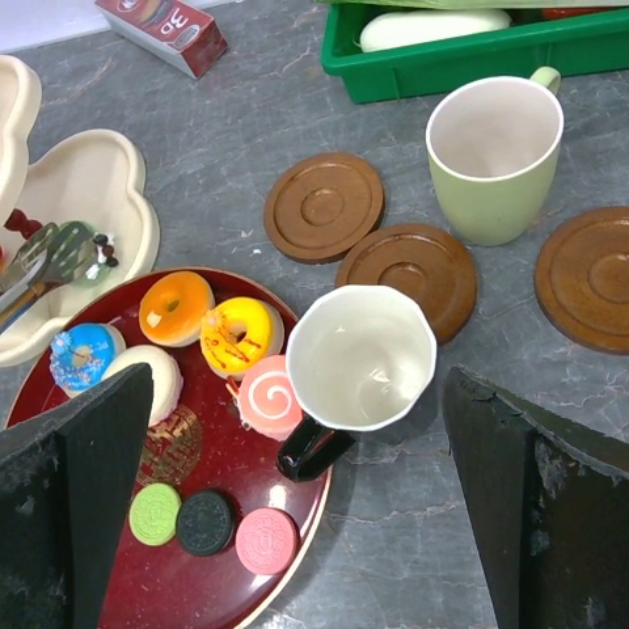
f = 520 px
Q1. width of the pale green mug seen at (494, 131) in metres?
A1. 0.074 m

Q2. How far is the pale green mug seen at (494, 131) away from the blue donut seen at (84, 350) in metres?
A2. 0.373 m

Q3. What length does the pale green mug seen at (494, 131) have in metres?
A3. 0.112 m

